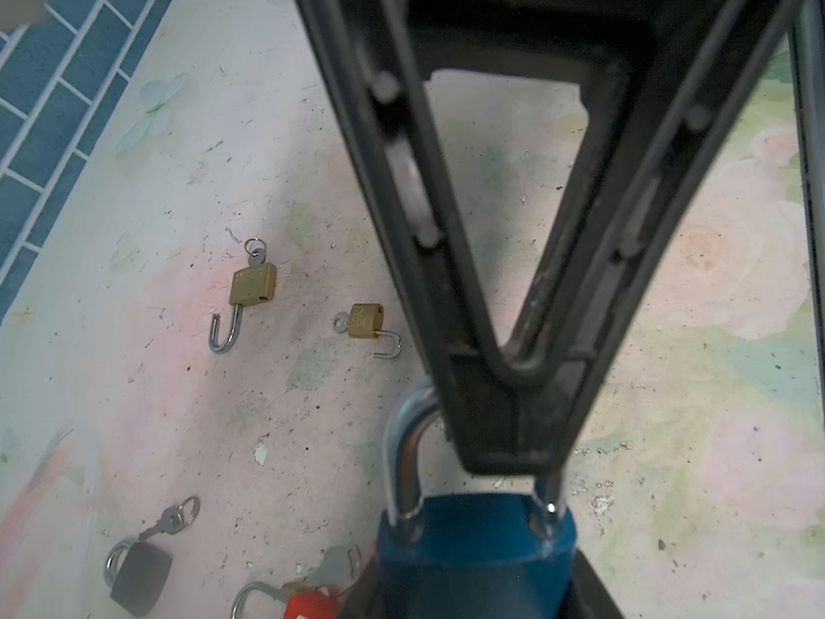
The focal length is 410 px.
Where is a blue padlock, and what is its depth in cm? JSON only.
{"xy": [474, 554], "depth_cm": 7.3}
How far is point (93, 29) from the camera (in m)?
0.531
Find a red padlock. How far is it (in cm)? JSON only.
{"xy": [310, 611], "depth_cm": 20.7}
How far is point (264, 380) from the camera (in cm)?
29.3
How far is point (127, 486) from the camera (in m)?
0.304
